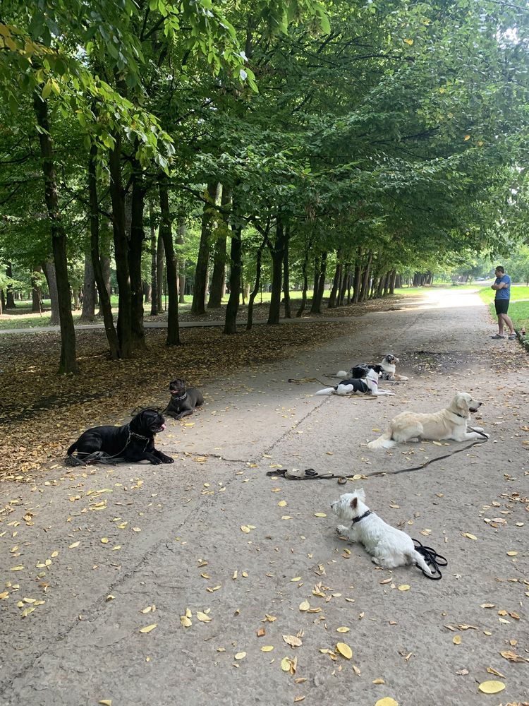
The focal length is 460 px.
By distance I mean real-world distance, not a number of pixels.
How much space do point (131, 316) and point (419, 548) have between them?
11.2 meters

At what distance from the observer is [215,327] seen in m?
19.9

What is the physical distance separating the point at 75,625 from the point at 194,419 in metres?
4.56

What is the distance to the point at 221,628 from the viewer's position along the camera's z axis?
9.19ft

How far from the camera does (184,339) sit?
1645 cm

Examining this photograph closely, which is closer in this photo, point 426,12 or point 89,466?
point 89,466

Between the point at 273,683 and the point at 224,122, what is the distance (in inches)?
446

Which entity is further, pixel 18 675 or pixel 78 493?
pixel 78 493

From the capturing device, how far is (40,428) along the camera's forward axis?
7.32 metres

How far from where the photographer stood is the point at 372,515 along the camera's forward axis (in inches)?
141

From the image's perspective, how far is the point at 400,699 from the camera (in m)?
2.28

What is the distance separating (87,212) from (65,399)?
19.5 feet

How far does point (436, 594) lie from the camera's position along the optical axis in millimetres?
3033

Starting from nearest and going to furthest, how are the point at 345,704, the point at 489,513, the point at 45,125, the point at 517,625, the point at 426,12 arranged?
the point at 345,704
the point at 517,625
the point at 489,513
the point at 45,125
the point at 426,12

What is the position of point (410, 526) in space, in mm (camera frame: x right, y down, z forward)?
(1250, 1479, 3916)

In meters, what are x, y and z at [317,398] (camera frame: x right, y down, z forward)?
(0.95, 0.82, 8.28)

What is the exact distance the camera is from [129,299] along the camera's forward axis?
40.8ft

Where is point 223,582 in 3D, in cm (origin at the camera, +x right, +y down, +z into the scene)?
(-29, 162, 325)

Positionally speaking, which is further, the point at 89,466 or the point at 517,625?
the point at 89,466

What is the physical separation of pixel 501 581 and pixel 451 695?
109cm

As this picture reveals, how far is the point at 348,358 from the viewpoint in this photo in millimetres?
12508

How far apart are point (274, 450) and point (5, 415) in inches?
208

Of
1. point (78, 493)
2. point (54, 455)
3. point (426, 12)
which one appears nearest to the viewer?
point (78, 493)
